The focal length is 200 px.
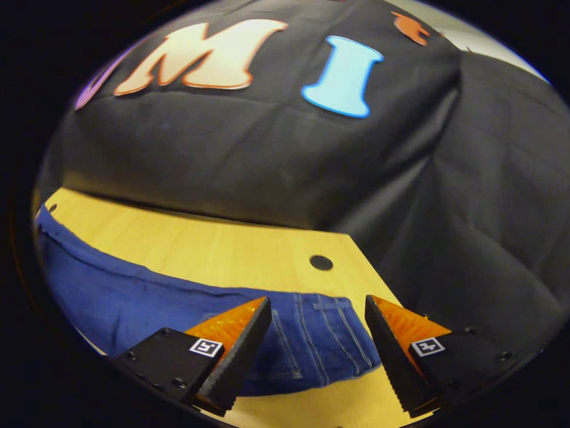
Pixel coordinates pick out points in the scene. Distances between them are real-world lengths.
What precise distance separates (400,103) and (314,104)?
10.31 inches

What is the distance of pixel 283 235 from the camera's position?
474 mm

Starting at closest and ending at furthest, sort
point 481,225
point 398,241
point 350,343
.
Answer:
point 350,343, point 481,225, point 398,241

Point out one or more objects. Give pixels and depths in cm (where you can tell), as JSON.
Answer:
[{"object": "table", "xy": [201, 249], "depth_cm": 34.4}, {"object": "jeans", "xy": [118, 297]}]

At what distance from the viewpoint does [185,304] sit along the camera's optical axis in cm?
20.3

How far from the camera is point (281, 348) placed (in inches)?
6.86

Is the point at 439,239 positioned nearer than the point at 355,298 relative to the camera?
No

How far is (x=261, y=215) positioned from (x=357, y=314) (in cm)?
33.3

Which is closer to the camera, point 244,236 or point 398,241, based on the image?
point 244,236

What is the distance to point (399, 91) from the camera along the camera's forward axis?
35.0 cm

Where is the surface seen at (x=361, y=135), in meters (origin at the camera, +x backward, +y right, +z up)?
(-0.403, 0.178, 0.223)

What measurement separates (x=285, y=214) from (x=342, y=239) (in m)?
0.193

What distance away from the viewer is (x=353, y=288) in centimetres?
33.1

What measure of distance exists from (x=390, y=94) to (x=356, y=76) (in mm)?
115

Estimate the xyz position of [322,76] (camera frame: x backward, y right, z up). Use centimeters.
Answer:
(-31.4, 6.2, 35.2)

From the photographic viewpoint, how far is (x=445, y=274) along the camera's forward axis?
0.435m

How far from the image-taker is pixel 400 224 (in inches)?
23.14

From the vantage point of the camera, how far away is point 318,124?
0.374 m
